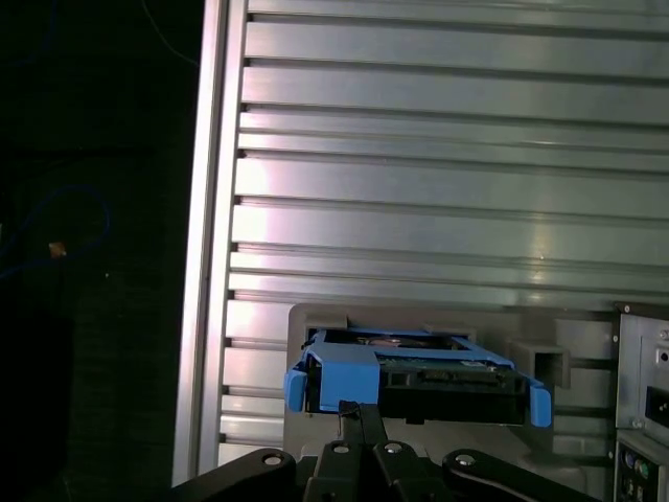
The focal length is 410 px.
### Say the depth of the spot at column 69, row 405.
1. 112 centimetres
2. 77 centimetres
1

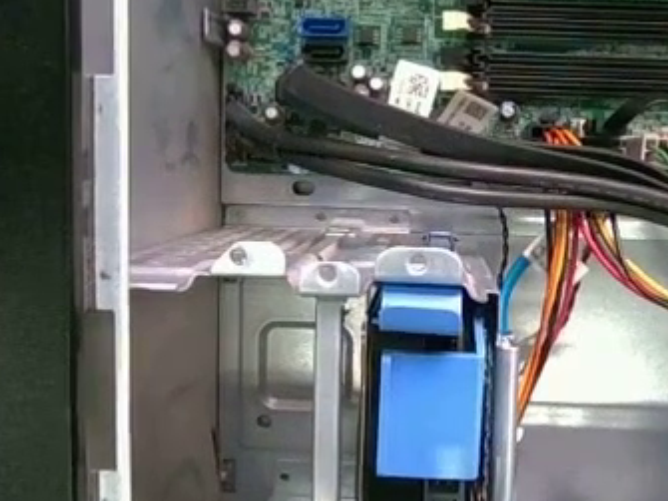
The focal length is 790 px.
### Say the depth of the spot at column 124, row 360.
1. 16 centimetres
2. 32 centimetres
1

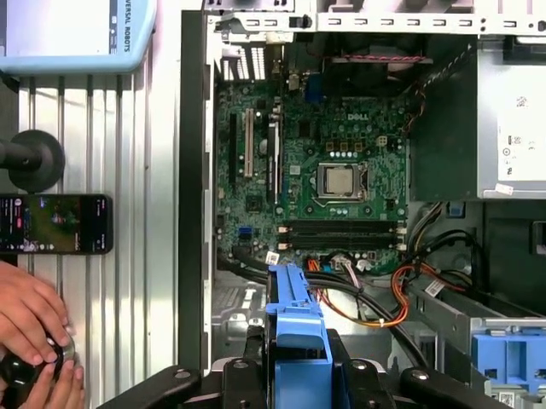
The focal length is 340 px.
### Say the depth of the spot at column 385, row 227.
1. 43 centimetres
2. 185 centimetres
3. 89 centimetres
1

